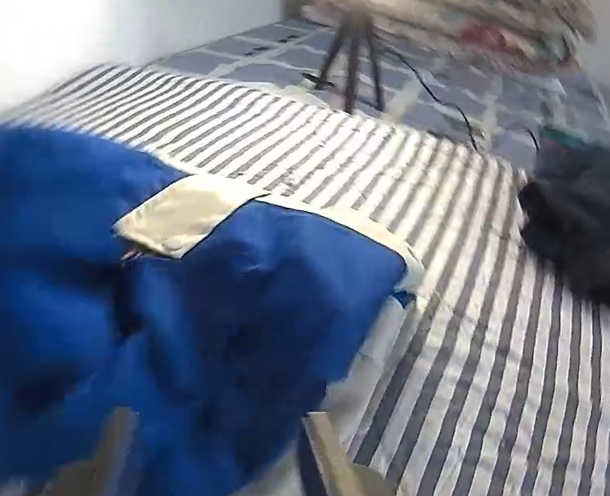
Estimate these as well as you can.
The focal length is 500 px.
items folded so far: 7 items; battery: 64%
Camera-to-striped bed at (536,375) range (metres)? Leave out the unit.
0.37
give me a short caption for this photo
a gripper reaches toward a piece of fabric laid out on a patterned cover.
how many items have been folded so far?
7 items have been folded so far.
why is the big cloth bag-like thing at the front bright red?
it's actually blue, with a cream-coloured trim and tab.
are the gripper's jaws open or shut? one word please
open
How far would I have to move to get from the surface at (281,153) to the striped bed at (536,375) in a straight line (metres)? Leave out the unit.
0.37
